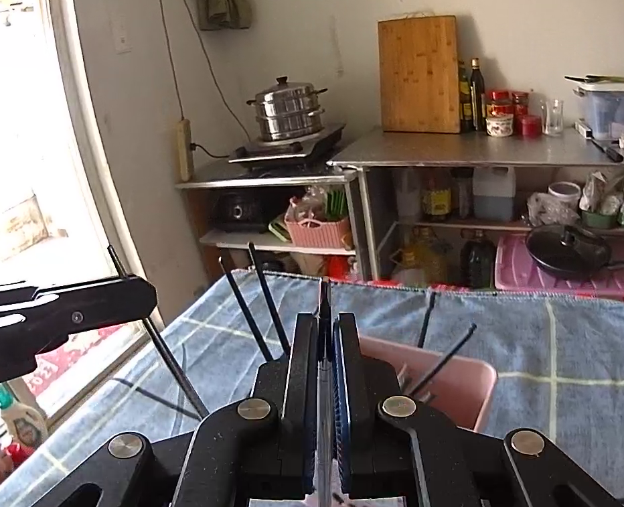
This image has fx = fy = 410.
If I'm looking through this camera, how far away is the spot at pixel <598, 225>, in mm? Its depth is about 1176 mm.
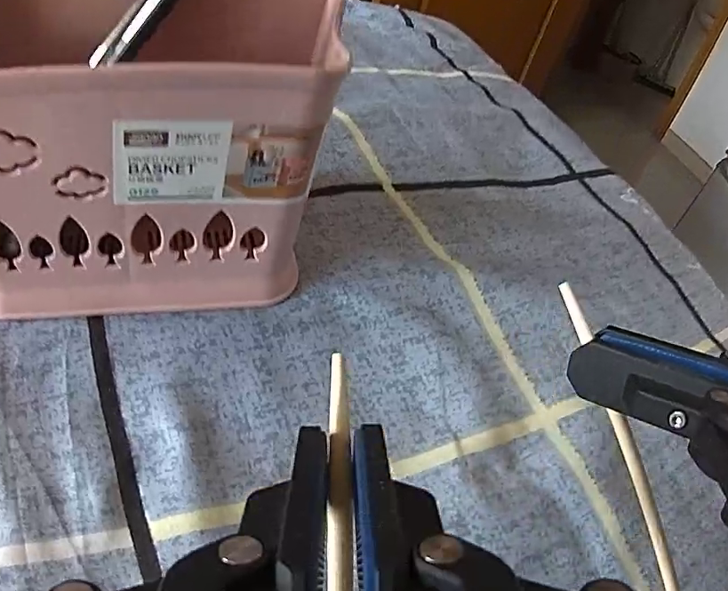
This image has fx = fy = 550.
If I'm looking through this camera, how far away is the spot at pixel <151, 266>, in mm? Its depth is about 201 mm.
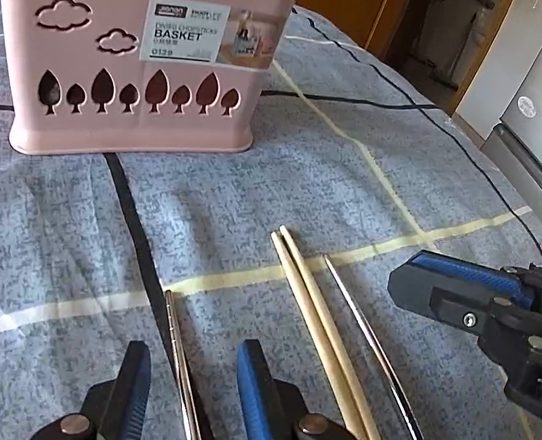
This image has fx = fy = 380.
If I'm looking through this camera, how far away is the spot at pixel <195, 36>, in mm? Its depth is about 164 mm.
